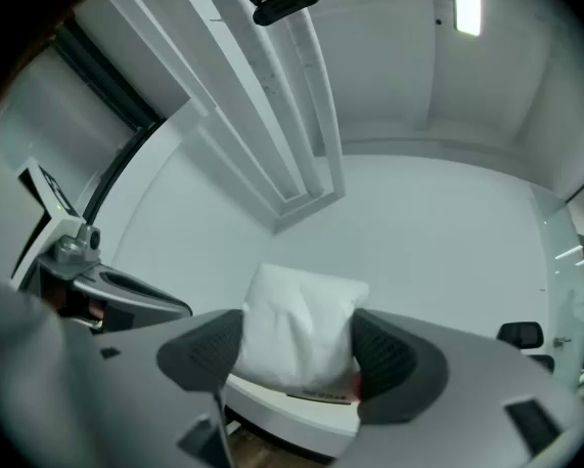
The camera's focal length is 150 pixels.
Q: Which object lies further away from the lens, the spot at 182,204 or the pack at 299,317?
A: spot at 182,204
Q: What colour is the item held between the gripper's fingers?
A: The item between the fingers is white.
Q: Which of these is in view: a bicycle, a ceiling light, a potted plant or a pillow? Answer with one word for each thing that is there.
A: Light
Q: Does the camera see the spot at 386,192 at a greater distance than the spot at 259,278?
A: Yes.
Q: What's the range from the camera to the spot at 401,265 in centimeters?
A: 84.9
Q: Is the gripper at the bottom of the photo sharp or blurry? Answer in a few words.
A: Somewhat blurry.
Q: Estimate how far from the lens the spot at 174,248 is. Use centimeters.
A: 58.7
